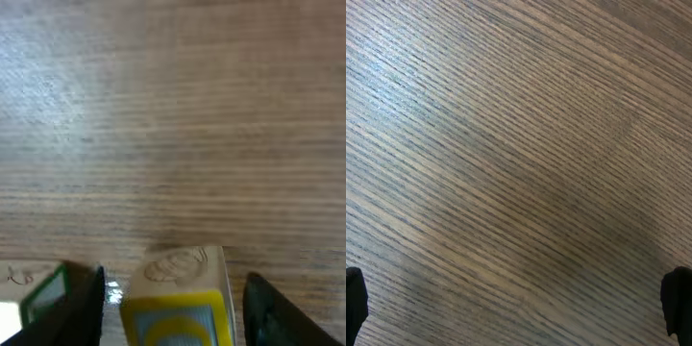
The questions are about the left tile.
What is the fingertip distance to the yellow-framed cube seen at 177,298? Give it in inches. about 0.8in
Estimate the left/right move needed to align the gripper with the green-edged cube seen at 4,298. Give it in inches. left 2.0in
